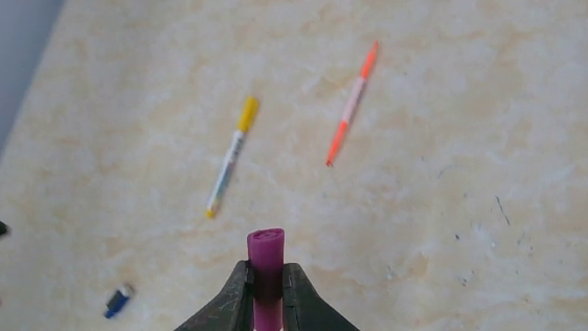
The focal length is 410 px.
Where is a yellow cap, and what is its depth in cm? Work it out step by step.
Position in the image: (249, 110)
Edges: (242, 131), (254, 97)
Size in pixels = sqrt((254 - 242)^2 + (131 - 97)^2) = 36 px
Real size ≈ 4.0 cm
Depth = focal length * real size / size in pixels = 410 * 4.0 / 36 = 45.6 cm
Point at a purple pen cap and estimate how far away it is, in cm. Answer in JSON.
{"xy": [264, 242], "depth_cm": 13.6}
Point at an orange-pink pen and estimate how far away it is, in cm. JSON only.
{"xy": [361, 80], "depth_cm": 40.0}
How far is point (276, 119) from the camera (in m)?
0.44
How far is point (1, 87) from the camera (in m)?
0.71
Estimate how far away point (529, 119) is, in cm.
32.6
